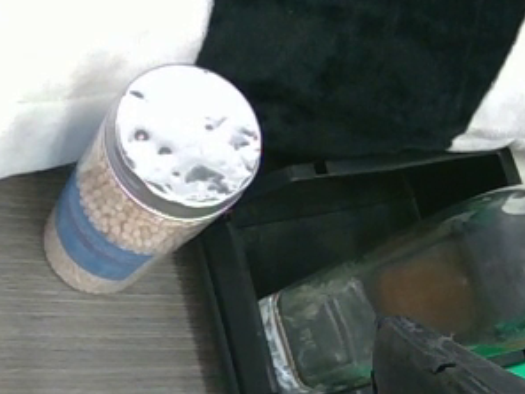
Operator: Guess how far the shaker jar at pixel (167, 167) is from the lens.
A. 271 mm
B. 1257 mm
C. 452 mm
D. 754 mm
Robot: A
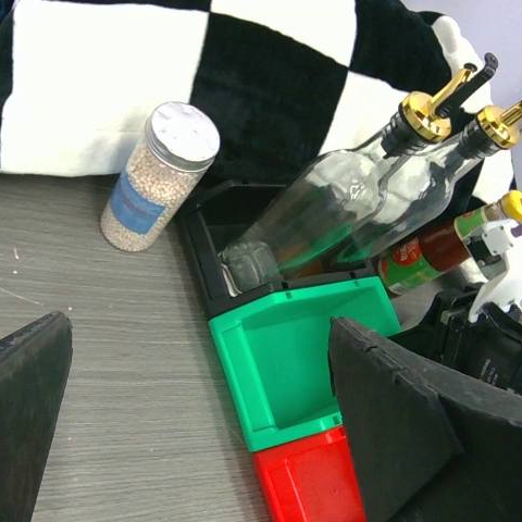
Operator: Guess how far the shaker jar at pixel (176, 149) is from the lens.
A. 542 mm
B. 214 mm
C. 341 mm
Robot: C
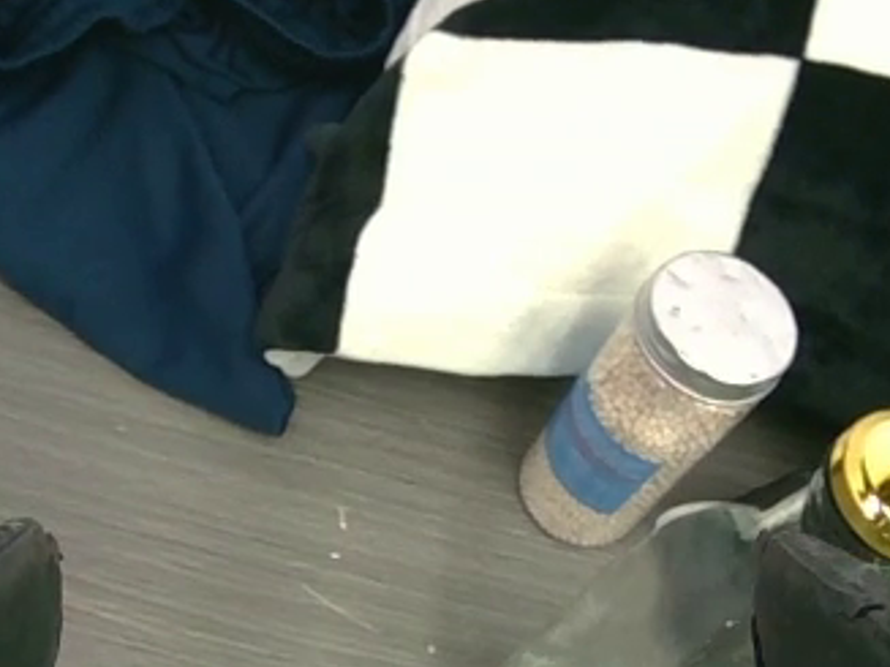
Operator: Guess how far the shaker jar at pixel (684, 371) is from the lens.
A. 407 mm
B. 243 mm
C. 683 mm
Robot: A
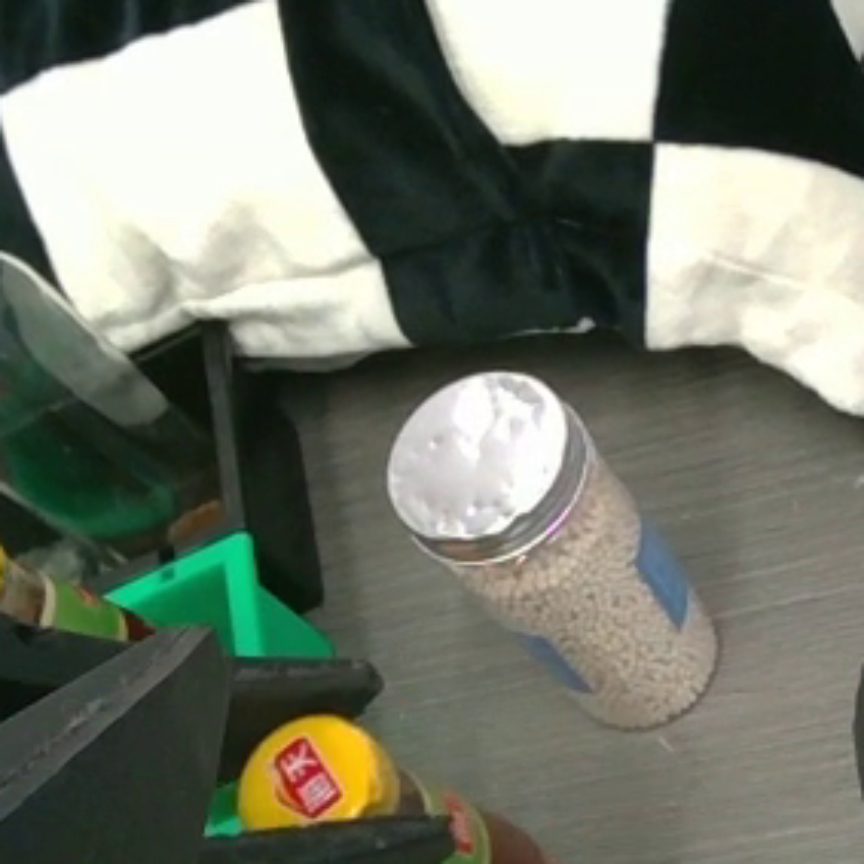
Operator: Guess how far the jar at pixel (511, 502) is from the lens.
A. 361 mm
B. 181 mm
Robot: A
